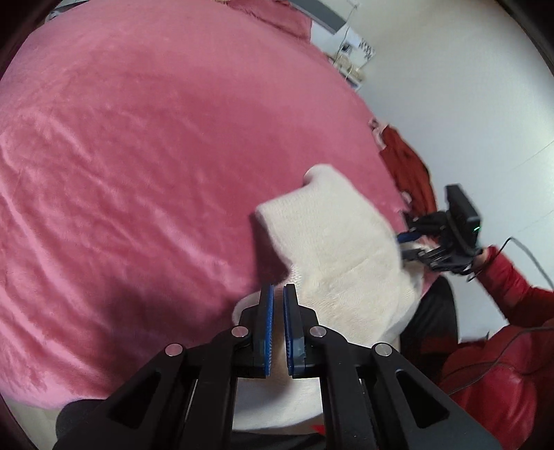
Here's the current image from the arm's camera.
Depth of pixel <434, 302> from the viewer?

44 cm

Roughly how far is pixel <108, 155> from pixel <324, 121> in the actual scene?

42 cm

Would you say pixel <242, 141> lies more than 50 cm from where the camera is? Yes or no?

no

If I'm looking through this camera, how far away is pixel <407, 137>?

127 cm

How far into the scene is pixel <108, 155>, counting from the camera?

15 cm

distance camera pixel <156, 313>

14 cm

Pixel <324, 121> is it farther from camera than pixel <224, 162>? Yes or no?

yes

